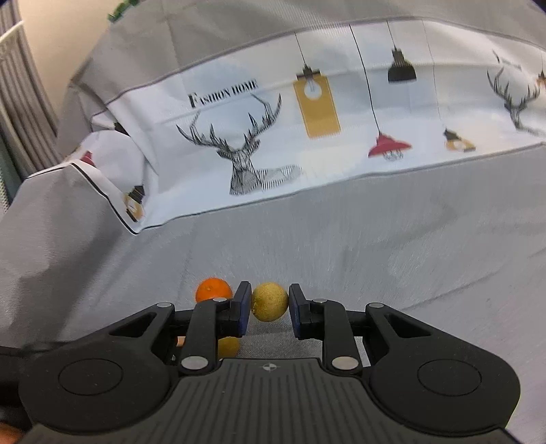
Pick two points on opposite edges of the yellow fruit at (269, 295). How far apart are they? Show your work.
Physical size ≈ 2.2 cm
Edge pixels: (269, 282), (269, 321)
Size in pixels = 321 - 282 = 39 px
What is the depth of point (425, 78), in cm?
33.6
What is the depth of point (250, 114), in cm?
42.6
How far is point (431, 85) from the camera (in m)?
0.341
